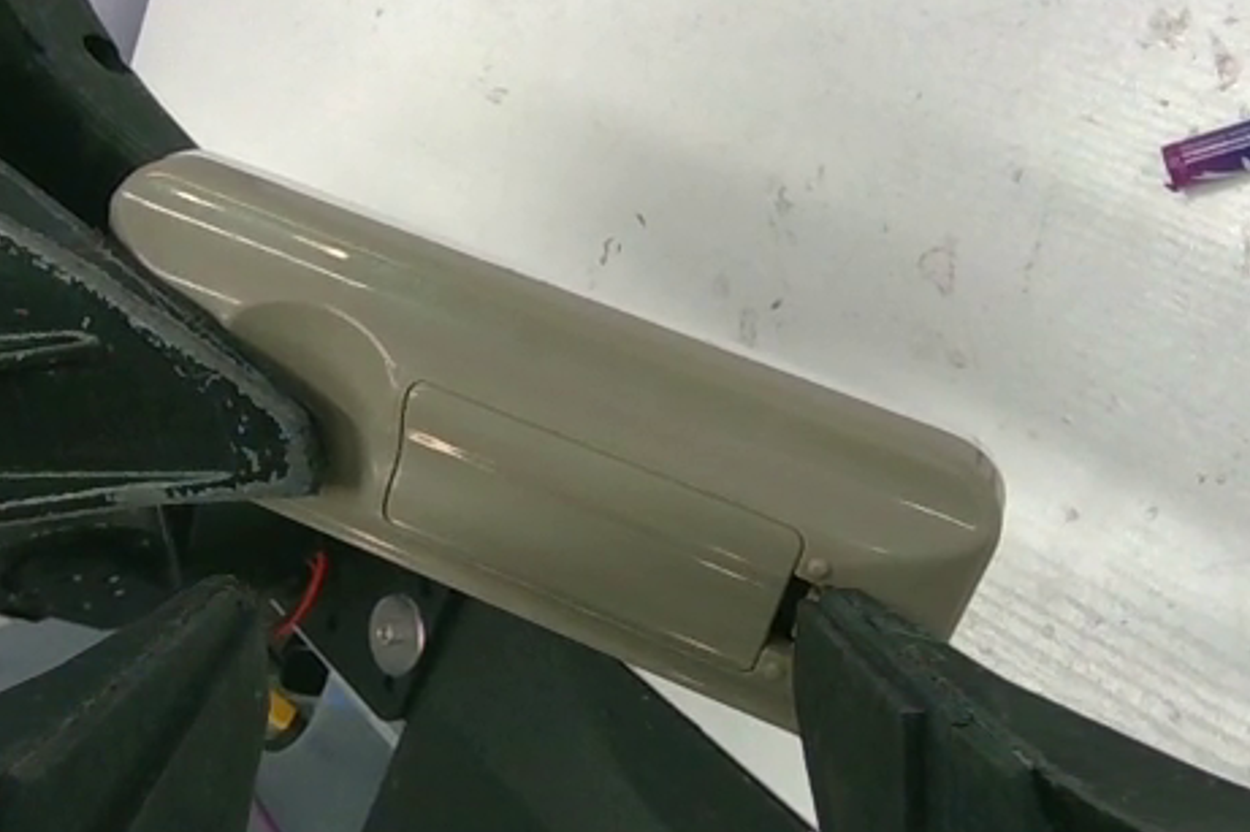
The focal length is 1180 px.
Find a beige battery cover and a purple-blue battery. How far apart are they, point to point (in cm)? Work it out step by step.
Beige battery cover: pixel (589, 467), depth ≈ 15.1 cm
Purple-blue battery: pixel (1210, 155), depth ≈ 25.0 cm
Difference across the image ≈ 15.1 cm
Depth difference = 25.0 - 15.1 = 9.9 cm
Straight-line distance = √(difference across the image² + depth difference²) = √(15.1² + 9.9²) = 18.1 cm
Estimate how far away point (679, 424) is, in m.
0.148
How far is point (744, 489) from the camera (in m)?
0.146
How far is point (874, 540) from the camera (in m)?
0.144
